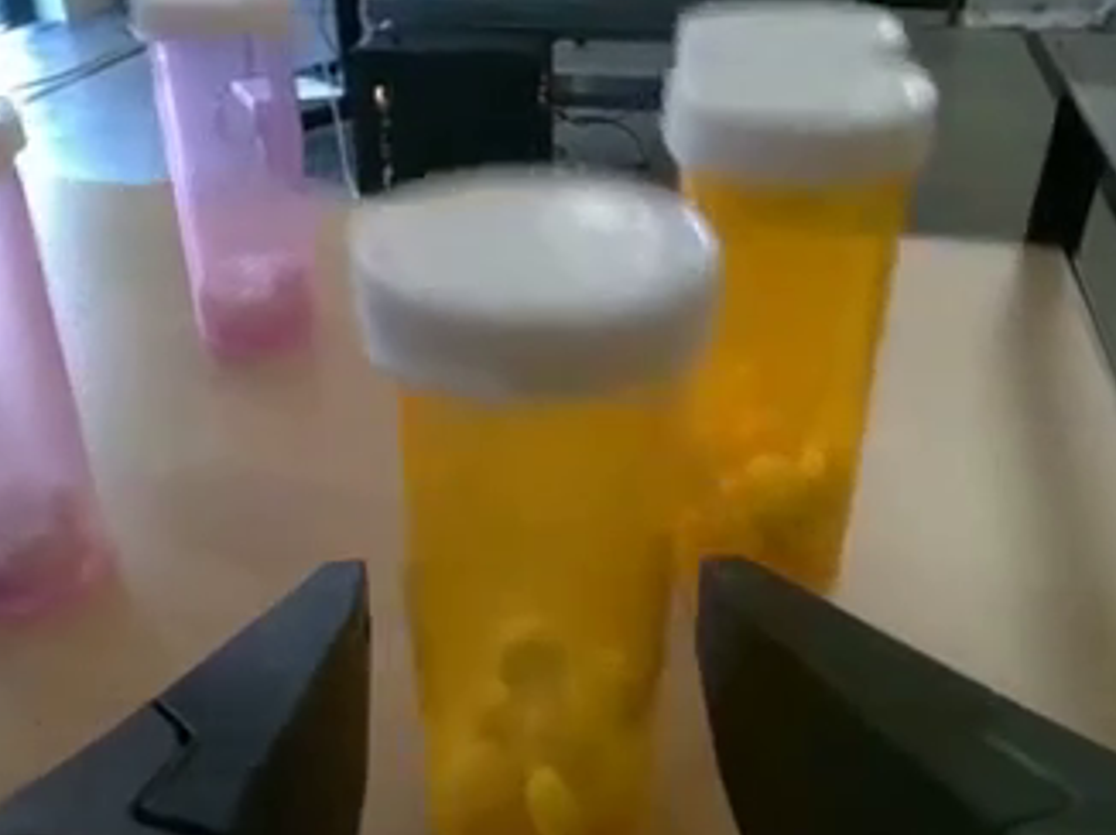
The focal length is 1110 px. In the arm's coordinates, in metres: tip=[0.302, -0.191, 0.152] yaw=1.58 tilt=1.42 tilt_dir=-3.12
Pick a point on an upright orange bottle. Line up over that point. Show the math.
Upright orange bottle: at (525, 535)
Where the gripper would land: (553, 601)
Offset right in the image ~ -0.003 m
Offset up in the image ~ -0.018 m, after correcting for the viewing angle (in raw pixels, the point is above the landing spot)
Image right, in the arm's axes = (cos(yaw), sin(yaw)) = (cos(1.58), sin(1.58)) = (-0.009, 1.000)
Image up, in the arm's axes = (-sin(yaw), cos(yaw)) = (-1.000, -0.009)
Move = offset right * image right + offset up * image up = -0.003 * (-0.009, 1.000) + (-0.018) * (-1.000, -0.009) = (0.018, -0.003) m
New position = tip + move = (0.302, -0.191) + (0.018, -0.003) = (0.320, -0.194) m
Length of the move = sqrt(0.018**2 + (-0.003)**2) = 0.018 m
Lined up before moving (within 0.02 m)? 0.018 < 0.02, so yes
